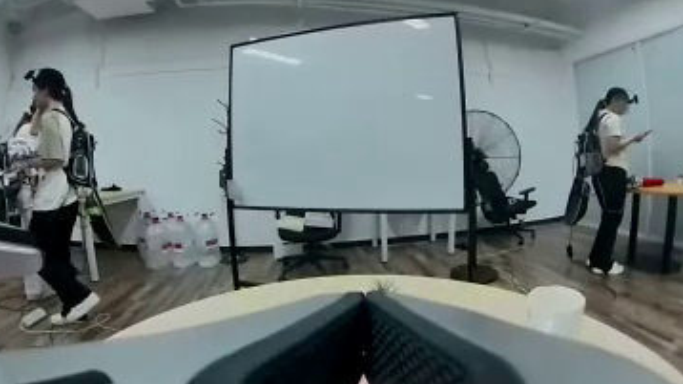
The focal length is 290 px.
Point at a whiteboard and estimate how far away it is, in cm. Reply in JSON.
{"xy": [346, 113], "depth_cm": 131.5}
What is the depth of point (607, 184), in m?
1.962
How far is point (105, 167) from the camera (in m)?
2.756
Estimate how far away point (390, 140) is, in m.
1.275
